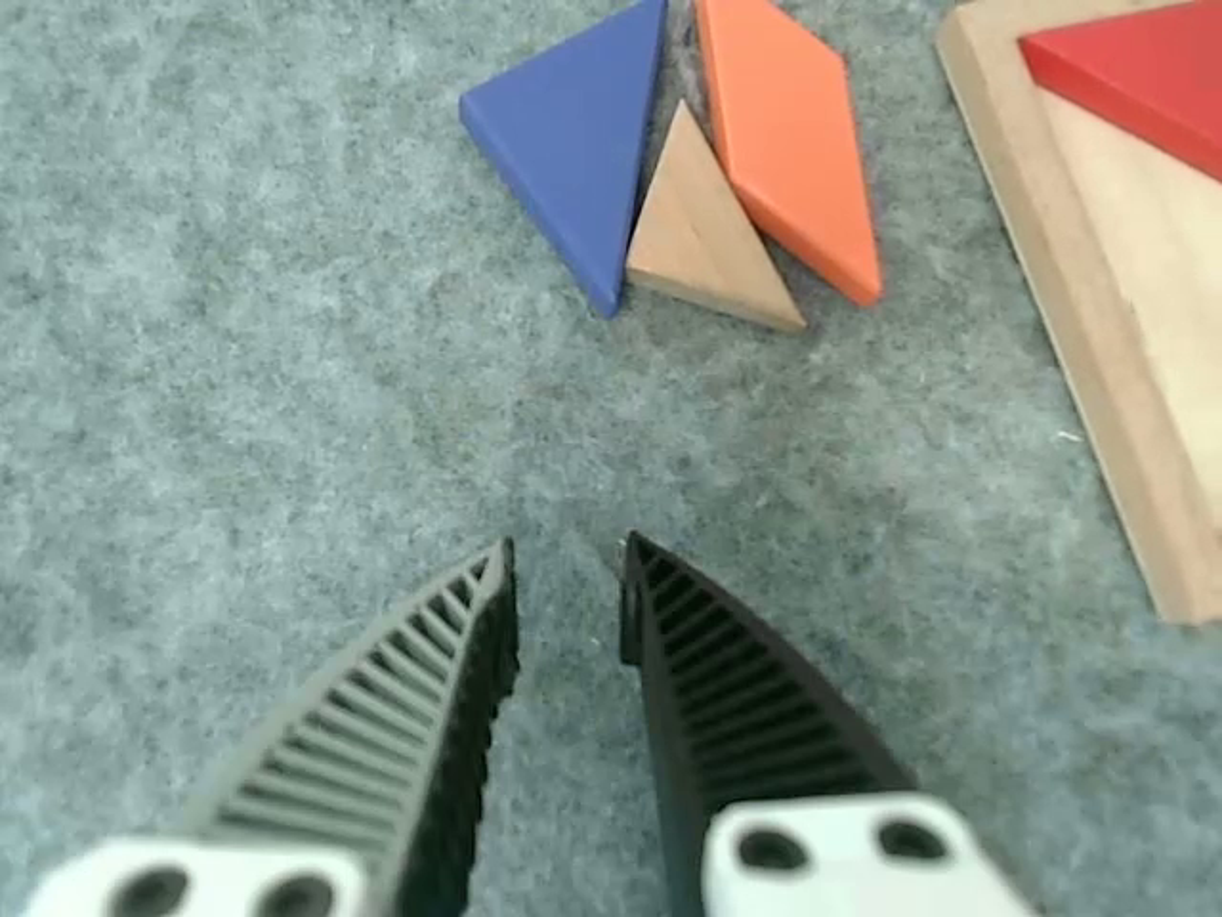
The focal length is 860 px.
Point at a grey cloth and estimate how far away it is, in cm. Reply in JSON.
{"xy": [231, 381], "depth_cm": 15.6}
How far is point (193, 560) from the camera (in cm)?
14.9
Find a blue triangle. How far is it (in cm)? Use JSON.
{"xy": [575, 132], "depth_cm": 15.7}
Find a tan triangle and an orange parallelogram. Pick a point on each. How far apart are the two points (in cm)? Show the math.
Tan triangle: pixel (697, 239), depth: about 15.1 cm
Orange parallelogram: pixel (787, 144), depth: about 15.7 cm
Offset in the image plane: about 2.5 cm
Depth offset = 15.7 - 15.1 = 0.6 cm
Total distance = sqrt(offset in the image plane^2 + depth offset^2) = sqrt(2.5^2 + 0.6^2) = 2.6 cm
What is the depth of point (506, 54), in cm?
17.2
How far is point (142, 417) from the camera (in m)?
0.15
